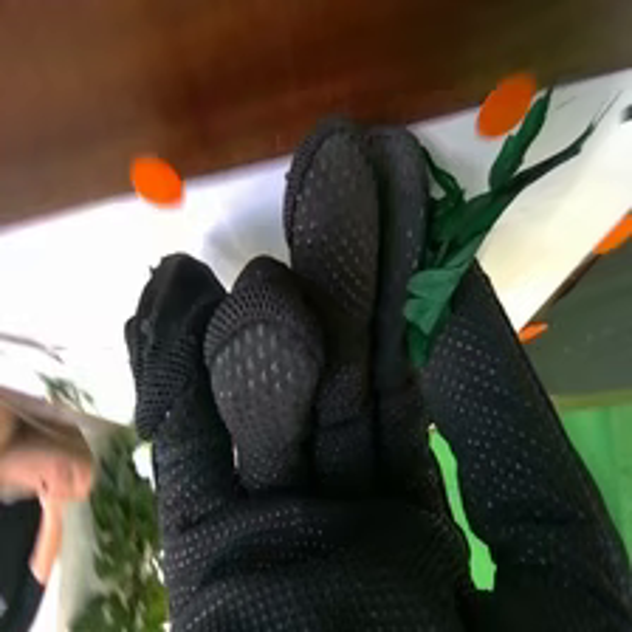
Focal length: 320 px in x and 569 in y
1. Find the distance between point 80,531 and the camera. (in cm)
263.0 centimetres
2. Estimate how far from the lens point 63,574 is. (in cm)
252.7 centimetres
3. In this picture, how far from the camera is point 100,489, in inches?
107.6 inches
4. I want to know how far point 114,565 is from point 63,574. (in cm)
35.0 centimetres
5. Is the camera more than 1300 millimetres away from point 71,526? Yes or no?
Yes
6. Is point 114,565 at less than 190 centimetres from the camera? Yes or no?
No
